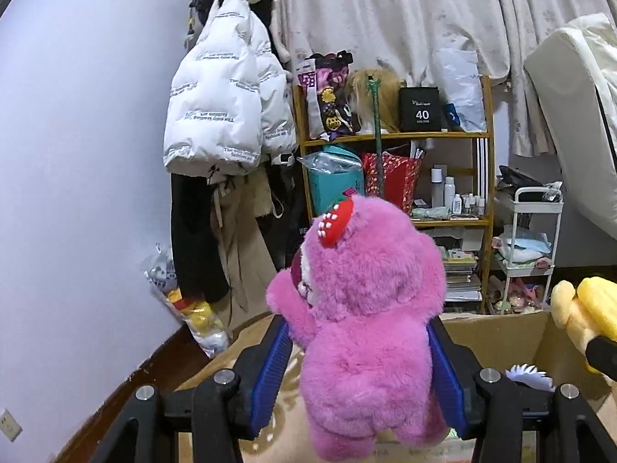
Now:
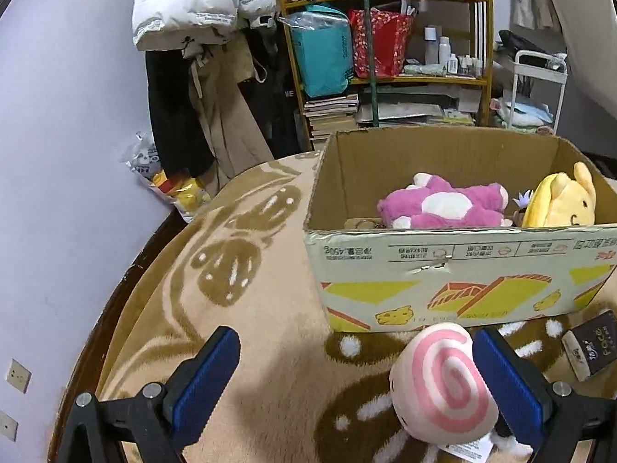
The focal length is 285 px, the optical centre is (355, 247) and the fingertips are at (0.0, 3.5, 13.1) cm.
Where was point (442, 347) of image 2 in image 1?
out of view
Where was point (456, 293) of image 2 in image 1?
out of view
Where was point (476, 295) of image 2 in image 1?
out of view
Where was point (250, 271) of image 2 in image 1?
[274, 427]
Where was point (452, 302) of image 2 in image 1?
out of view
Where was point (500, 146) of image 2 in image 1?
[495, 328]
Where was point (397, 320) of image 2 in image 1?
out of view
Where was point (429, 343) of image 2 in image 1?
out of view
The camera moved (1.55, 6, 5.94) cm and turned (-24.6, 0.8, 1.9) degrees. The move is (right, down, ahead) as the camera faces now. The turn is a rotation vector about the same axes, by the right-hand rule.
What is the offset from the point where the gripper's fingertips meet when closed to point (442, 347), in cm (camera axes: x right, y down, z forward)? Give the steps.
In image 1: out of view, so can't triangulate
Depth by eye ≈ 15.7 cm
Right of the camera ≈ 5.2 cm
Down from the camera ≈ 5.9 cm
From the fingertips = (right, down, depth) - fingertips = (5.2, 5.9, 15.7) - (0.0, 3.5, 13.1) = (5.2, 2.4, 2.6) cm
Between the fingers? no
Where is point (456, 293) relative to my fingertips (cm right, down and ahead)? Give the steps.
In image 1: out of view, so can't triangulate
Depth by eye ≈ 17.4 cm
Right of the camera ≈ 6.5 cm
Down from the camera ≈ 2.9 cm
From the fingertips = (right, down, depth) - fingertips = (6.5, 2.9, 17.4) - (0.0, 3.5, 13.1) = (6.5, -0.6, 4.3) cm
Between the fingers? no
